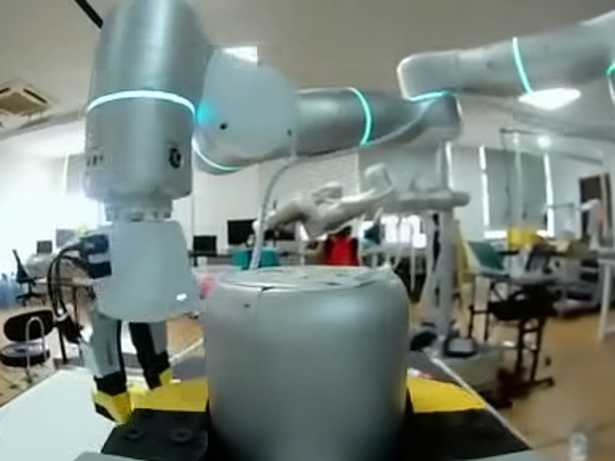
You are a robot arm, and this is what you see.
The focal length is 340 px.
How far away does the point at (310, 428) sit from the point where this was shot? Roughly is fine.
approx. 6 cm
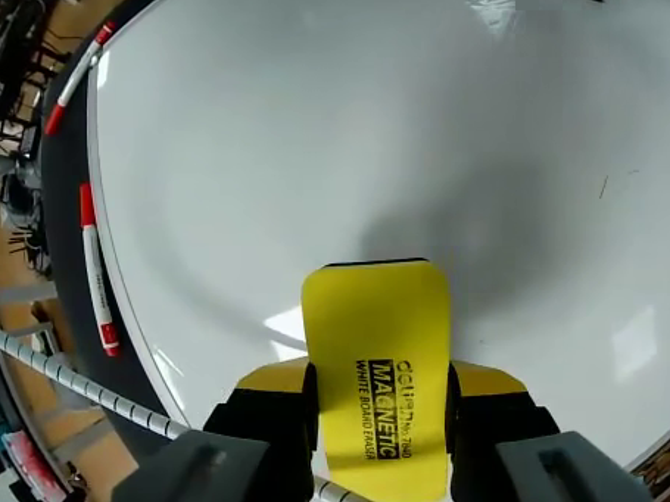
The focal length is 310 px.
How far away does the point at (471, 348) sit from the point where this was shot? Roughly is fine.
approx. 15 cm
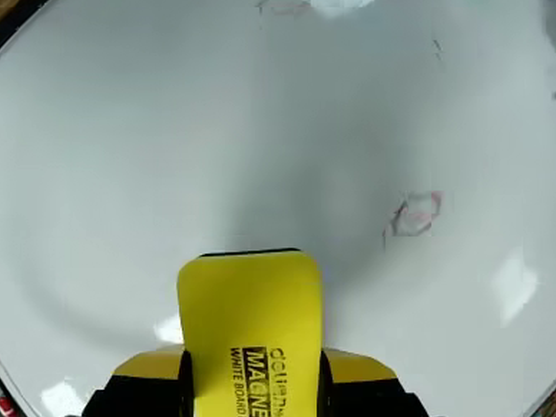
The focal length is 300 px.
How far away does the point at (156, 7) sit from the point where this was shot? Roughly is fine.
approx. 17 cm
